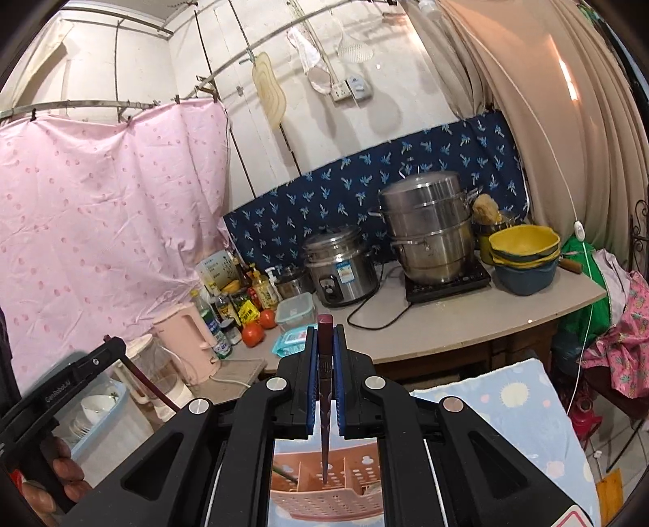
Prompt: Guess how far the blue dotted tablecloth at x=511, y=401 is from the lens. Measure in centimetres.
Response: ~33.1 centimetres

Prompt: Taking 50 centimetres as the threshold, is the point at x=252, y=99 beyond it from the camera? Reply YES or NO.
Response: YES

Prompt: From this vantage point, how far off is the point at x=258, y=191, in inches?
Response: ~49.1 inches

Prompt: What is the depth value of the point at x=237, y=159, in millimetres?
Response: ~1205 millimetres

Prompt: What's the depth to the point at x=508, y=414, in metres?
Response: ~0.309 metres

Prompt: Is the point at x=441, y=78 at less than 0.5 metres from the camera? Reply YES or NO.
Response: NO

